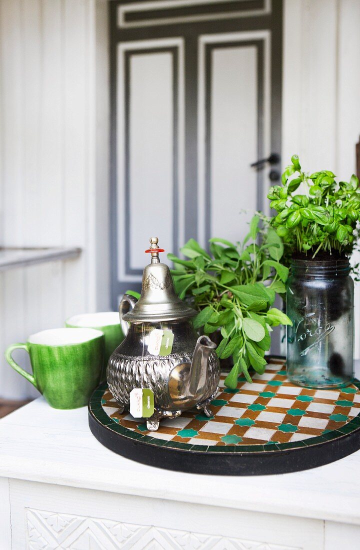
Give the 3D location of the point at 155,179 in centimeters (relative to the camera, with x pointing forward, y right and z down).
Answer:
(264, -13, -50)

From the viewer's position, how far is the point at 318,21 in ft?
7.11

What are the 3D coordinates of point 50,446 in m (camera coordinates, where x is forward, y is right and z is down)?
(0.76, -0.19, 0.26)

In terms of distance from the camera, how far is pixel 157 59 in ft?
8.49

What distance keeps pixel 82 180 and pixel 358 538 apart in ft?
6.95

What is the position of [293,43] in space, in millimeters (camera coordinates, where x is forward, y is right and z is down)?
(2287, 509, -1039)

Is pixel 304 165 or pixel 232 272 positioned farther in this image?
pixel 304 165

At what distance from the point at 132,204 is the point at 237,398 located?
1.92 m

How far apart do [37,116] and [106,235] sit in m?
0.67

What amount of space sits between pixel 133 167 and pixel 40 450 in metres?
2.09

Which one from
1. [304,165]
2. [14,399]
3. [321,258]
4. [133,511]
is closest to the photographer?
[133,511]

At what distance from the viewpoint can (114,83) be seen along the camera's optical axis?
2656 mm

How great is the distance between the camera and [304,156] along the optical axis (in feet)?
7.29

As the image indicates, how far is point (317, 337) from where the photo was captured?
953 millimetres

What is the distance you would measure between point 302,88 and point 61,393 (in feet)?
6.10

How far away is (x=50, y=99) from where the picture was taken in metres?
2.48

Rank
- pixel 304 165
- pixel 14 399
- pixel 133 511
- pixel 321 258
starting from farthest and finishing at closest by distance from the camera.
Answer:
pixel 14 399 → pixel 304 165 → pixel 321 258 → pixel 133 511

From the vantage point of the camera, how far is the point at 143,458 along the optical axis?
2.30 ft

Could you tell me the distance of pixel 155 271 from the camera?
806 millimetres

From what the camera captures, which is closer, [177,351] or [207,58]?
[177,351]

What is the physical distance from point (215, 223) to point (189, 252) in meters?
1.47

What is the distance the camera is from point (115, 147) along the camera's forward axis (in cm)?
268

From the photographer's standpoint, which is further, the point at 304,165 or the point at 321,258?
the point at 304,165
